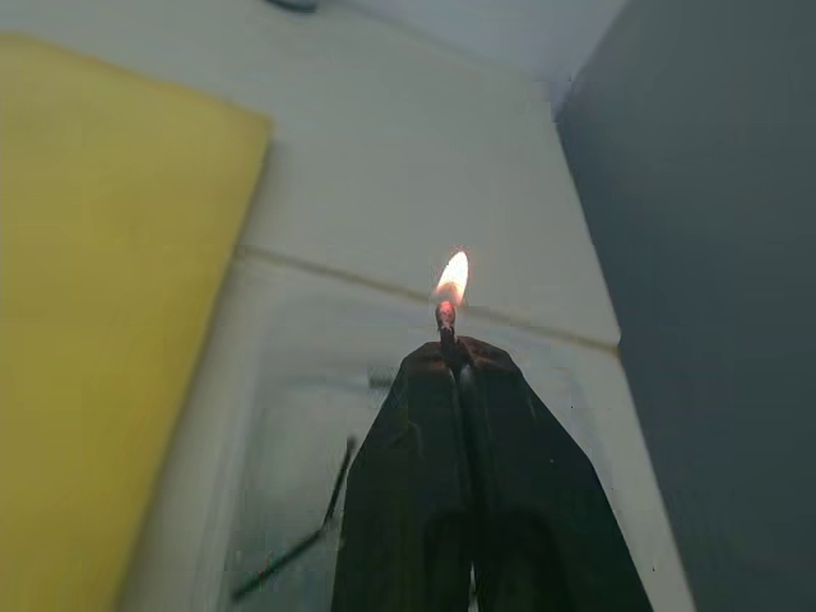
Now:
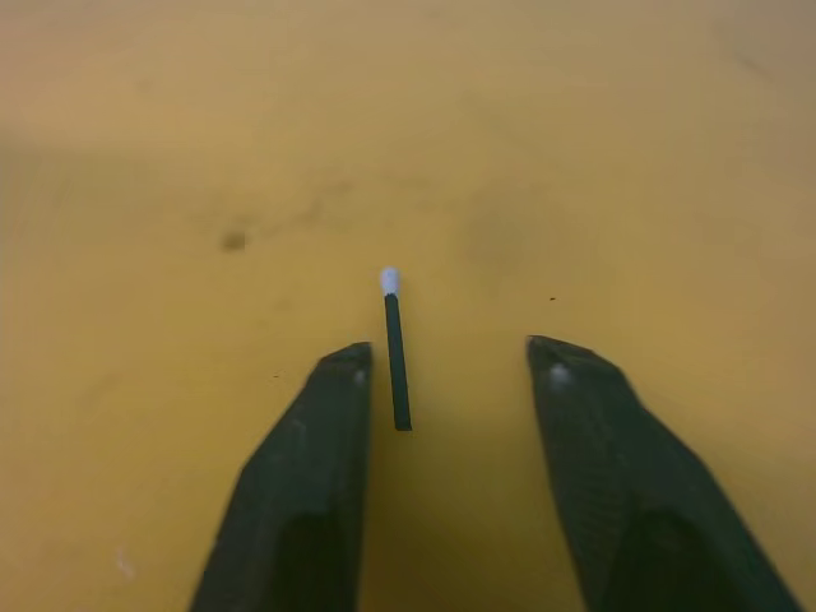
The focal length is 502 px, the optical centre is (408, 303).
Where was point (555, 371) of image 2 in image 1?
on the gripper
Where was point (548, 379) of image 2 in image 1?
on the gripper
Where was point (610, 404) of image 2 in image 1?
on the gripper
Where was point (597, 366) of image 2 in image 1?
on the gripper
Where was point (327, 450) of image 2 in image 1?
on the gripper
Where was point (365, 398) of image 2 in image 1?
on the gripper
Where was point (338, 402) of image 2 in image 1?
on the gripper
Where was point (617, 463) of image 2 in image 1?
on the gripper
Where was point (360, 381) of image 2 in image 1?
on the gripper
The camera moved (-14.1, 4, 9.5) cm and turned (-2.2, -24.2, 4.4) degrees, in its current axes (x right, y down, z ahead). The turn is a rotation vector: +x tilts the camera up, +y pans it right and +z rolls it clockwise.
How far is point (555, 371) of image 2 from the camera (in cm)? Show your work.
Same point in image 1: it moves with the camera, so can't triangulate
Depth ≈ 8.3 cm
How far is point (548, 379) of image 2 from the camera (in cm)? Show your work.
Same point in image 1: it moves with the camera, so can't triangulate
Depth ≈ 8.5 cm
